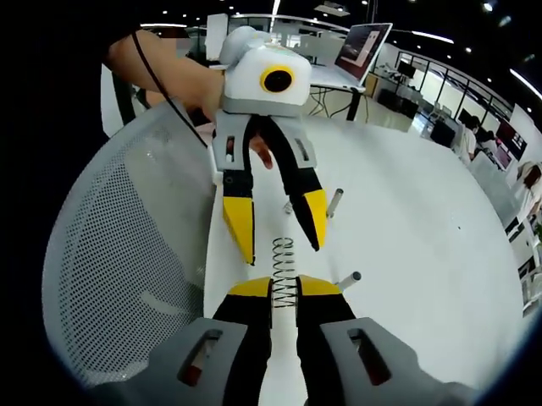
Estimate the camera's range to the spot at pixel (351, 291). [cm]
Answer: Roughly 20.9 centimetres from the viewpoint.
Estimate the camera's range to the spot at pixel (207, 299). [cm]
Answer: Roughly 18.7 centimetres from the viewpoint.
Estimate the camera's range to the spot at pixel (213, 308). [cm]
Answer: Roughly 18.0 centimetres from the viewpoint.
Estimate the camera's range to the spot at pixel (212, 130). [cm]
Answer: Roughly 78.3 centimetres from the viewpoint.
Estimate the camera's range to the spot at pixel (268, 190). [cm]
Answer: Roughly 31.7 centimetres from the viewpoint.
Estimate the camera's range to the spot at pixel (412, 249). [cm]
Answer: Roughly 25.6 centimetres from the viewpoint.
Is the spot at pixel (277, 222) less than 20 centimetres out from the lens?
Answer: No.
